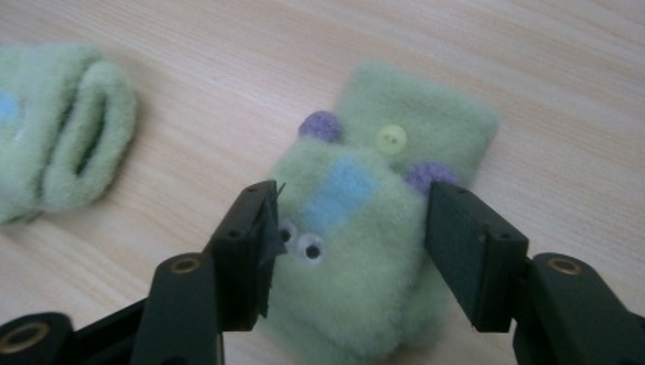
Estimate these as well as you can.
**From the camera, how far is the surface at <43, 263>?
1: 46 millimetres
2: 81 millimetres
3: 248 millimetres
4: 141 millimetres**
4: 141 millimetres

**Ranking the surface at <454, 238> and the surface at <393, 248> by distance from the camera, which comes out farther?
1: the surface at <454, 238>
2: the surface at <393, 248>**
2: the surface at <393, 248>

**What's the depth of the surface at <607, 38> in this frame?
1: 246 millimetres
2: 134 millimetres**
2: 134 millimetres

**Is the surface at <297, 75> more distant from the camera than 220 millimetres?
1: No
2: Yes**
1: No

